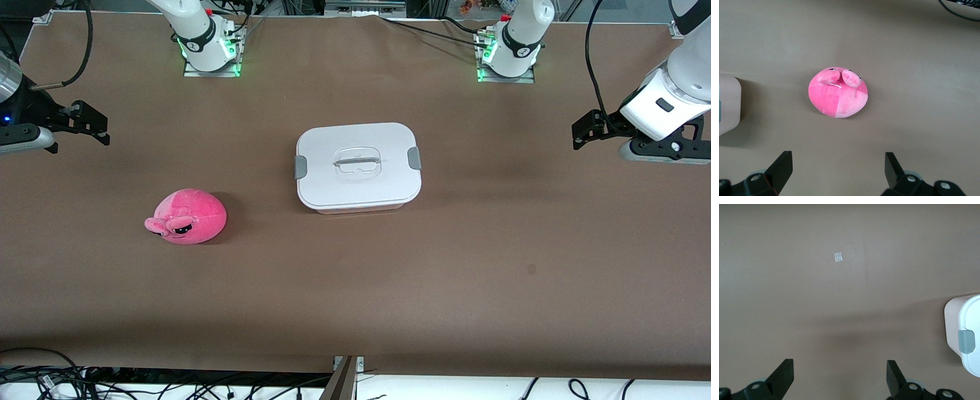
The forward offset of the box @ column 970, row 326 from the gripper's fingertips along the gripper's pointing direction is 25.4 centimeters.
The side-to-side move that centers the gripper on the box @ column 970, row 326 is 33.0 centimeters to the right.
